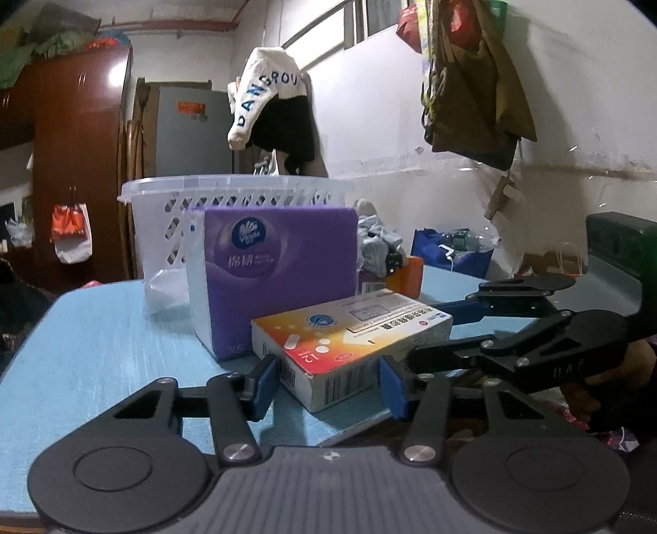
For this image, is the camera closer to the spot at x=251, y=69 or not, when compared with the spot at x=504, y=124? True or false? false
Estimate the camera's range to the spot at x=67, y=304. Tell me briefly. Depth: 27.6 centimetres.
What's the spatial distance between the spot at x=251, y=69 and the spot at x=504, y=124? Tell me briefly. Somewhere around 119.3 centimetres.
